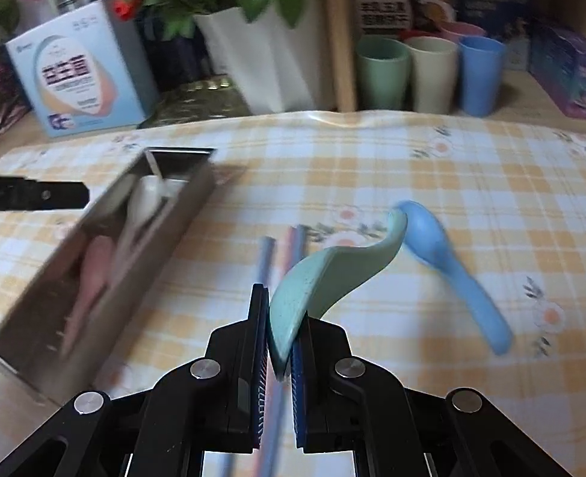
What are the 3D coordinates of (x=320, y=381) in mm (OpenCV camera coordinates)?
(7, 34, 83)

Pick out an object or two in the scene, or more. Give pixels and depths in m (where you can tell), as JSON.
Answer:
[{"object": "wooden shelf", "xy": [584, 7]}, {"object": "steel utensil tray", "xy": [139, 278], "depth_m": 0.283}, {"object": "blue spoon", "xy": [452, 266], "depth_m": 0.253}, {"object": "green spoon", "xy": [331, 272], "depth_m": 0.130}]

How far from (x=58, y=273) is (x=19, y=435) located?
0.498 ft

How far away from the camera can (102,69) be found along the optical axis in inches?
20.56

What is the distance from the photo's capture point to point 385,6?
486mm

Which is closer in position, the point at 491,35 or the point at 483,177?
the point at 483,177

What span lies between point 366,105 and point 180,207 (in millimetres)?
269

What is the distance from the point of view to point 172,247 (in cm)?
32.5

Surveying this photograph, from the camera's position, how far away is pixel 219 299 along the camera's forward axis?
0.928 feet

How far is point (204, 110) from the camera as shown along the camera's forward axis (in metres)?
0.58

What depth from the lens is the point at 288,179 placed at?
37.6 cm

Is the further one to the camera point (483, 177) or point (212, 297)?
point (483, 177)

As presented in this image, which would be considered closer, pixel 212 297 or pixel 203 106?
pixel 212 297

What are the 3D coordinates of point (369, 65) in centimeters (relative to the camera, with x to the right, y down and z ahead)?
(9.2, -20.1, 39.7)

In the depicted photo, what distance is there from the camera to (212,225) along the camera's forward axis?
1.126ft

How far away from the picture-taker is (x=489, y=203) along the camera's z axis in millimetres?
313

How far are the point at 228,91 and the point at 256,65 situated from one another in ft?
0.79

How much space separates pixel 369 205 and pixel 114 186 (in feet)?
0.83
